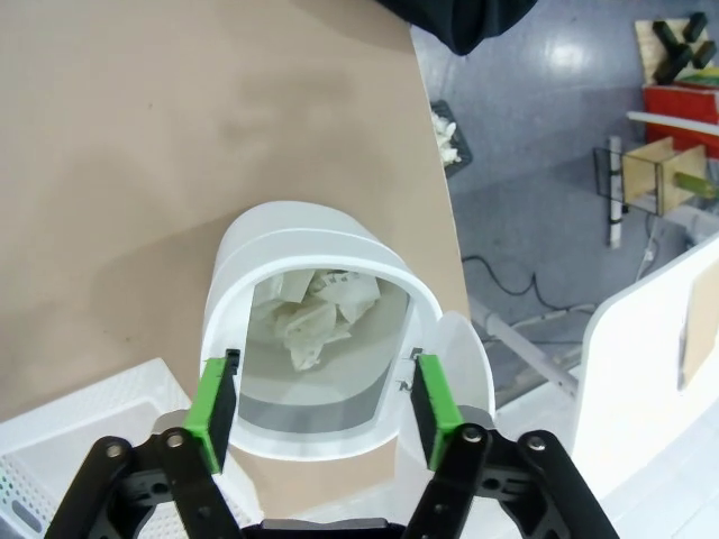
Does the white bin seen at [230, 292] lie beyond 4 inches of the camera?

yep

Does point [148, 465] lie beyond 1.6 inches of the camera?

yep

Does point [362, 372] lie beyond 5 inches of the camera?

yep

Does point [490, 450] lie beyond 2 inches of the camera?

yep

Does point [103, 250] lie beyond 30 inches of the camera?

nope

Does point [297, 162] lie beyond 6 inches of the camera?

yep

